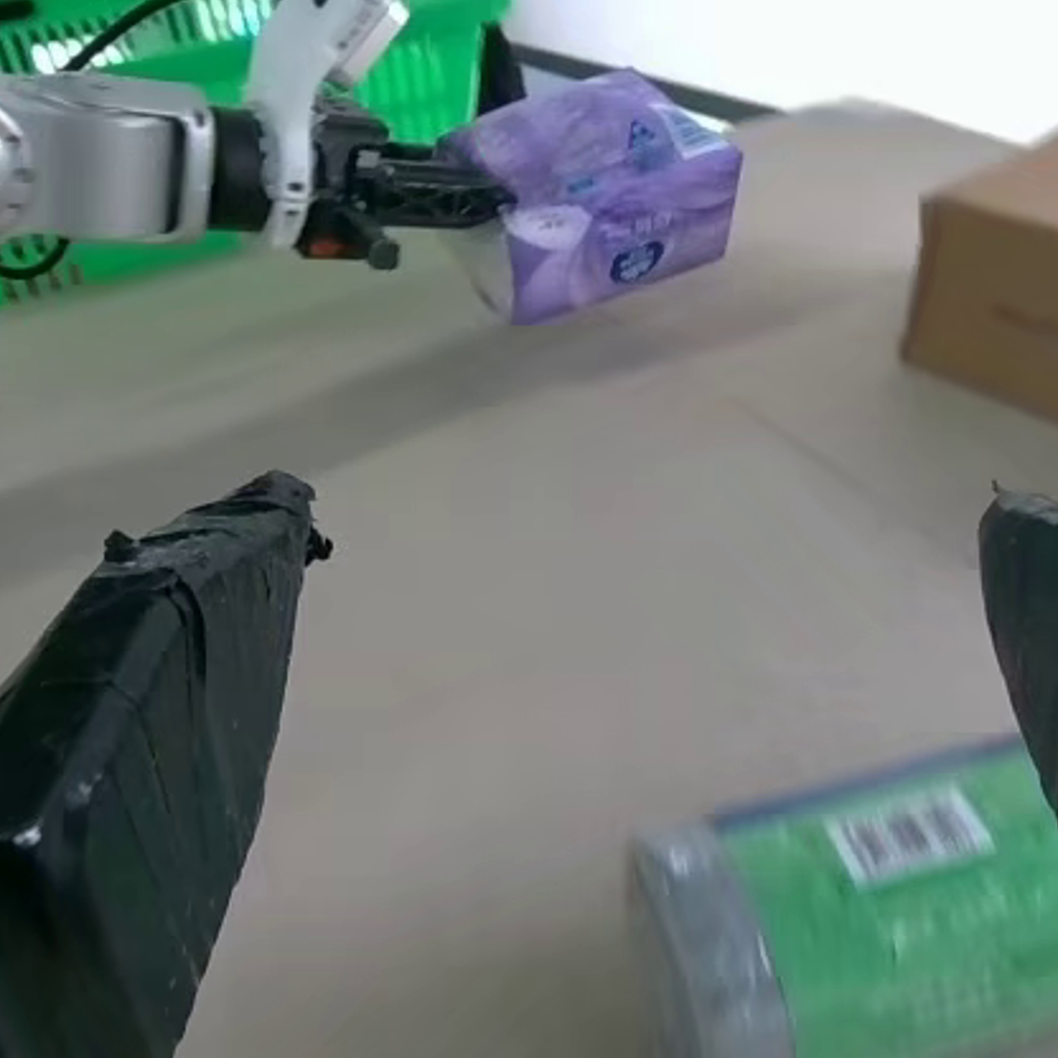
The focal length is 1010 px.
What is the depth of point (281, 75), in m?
0.373
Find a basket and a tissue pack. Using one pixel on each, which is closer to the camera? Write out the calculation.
Basket: at (19, 29), depth: about 69.1 cm
Tissue pack: at (621, 181), depth: about 43.8 cm
Comparison: 43.8 < 69.1
Answer: tissue pack
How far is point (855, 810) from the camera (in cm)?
20.3
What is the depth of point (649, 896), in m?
0.200
